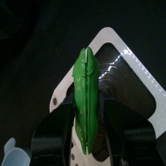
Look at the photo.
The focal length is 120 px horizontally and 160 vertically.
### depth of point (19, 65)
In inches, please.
13 inches.

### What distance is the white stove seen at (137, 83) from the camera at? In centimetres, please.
18 centimetres.

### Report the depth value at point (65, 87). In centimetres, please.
23 centimetres.

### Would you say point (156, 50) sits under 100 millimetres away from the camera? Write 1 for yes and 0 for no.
0

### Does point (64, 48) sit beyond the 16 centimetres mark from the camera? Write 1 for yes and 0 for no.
1

